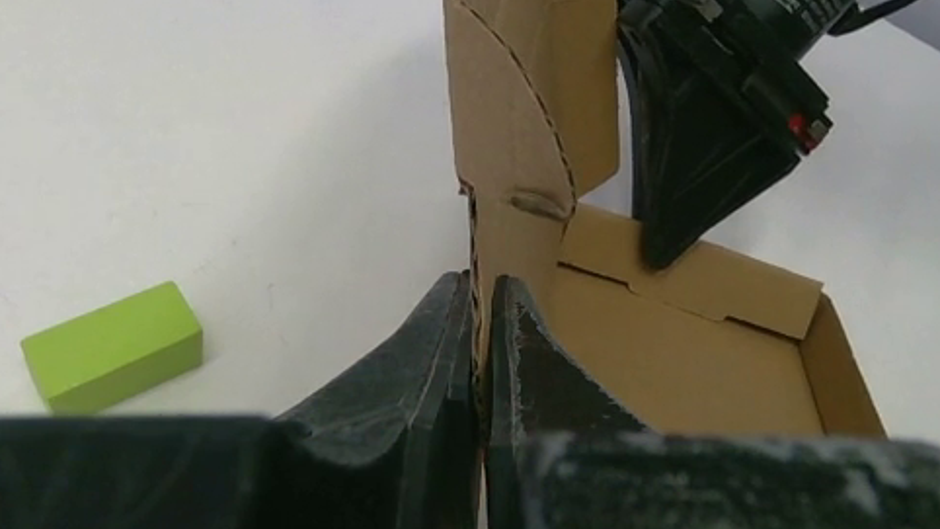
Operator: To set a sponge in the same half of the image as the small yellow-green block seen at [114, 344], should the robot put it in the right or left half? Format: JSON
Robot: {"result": "left"}
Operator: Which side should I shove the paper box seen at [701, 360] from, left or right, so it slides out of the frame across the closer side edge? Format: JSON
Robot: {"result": "left"}
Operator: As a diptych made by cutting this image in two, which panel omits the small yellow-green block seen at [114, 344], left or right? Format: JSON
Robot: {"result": "right"}
